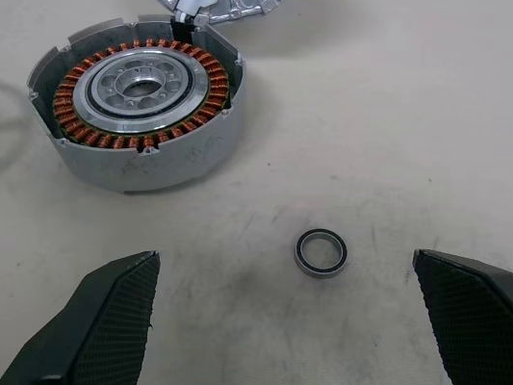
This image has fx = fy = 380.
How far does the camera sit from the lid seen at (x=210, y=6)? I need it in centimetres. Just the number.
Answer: 18.1
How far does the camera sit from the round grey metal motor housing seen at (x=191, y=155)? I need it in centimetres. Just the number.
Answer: 14.7
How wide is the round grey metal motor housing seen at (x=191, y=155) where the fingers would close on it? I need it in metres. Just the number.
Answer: 0.085
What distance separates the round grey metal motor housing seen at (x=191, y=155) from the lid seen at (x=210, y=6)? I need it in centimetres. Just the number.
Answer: 8.5
